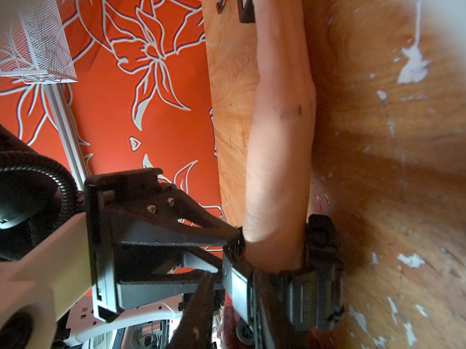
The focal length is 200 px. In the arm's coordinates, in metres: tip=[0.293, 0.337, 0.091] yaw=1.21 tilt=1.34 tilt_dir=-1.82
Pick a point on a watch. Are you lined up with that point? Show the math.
Watch: pixel (319, 272)
Going straight down, the gripper lands at: (297, 266)
Error right in the image ≈ 0.005 m
Error up in the image ≈ 0.001 m
Image right, in the arm's axes = (cos(yaw), sin(yaw)) = (cos(1.21), sin(1.21)) = (0.353, 0.936)
Image up, in the arm's axes = (-sin(yaw), cos(yaw)) = (-0.936, 0.353)
Move = error right × image right + error up × image up = 0.005 × (0.353, 0.936) + 0.001 × (-0.936, 0.353) = (0.001, 0.005) m
Target = tip + move = (0.293, 0.337) + (0.001, 0.005) = (0.294, 0.342) m
Length of the move = √(0.001² + 0.005²) = 0.005 m
Lined up (within 0.02 m)? 0.005 < 0.02, so yes
